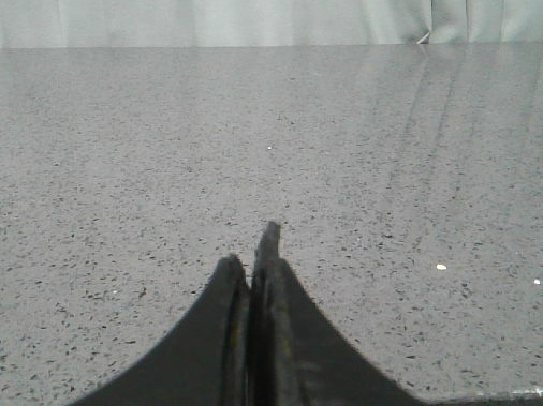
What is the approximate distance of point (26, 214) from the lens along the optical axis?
0.313 m

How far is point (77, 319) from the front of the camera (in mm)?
231

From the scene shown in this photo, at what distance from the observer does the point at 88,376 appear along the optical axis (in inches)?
8.01

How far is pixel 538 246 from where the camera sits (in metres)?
0.288

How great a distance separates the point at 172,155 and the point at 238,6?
0.418 metres

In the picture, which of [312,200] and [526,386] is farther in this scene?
[312,200]

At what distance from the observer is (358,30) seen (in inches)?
30.14

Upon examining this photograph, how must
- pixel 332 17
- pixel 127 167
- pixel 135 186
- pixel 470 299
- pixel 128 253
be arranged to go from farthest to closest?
pixel 332 17 → pixel 127 167 → pixel 135 186 → pixel 128 253 → pixel 470 299

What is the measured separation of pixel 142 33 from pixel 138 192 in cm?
46.7

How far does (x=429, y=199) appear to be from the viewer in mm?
334

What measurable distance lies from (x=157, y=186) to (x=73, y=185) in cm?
5.6

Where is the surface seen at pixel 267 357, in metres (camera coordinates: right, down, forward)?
(-0.001, 0.026, 0.090)

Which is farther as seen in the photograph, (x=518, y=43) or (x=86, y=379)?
(x=518, y=43)

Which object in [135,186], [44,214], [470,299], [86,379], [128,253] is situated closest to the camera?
[86,379]

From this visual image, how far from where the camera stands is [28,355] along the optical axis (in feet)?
0.699

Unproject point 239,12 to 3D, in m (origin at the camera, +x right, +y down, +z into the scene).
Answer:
(-0.045, -0.272, 0.738)

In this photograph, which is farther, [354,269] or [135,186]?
[135,186]

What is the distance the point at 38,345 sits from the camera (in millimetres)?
218

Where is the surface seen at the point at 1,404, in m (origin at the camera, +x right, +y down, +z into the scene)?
(-0.097, 0.072, 0.192)

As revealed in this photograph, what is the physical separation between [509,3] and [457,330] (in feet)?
2.261

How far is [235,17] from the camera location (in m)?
0.741

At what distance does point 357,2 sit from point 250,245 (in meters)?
0.572

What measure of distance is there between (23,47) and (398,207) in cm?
63.1
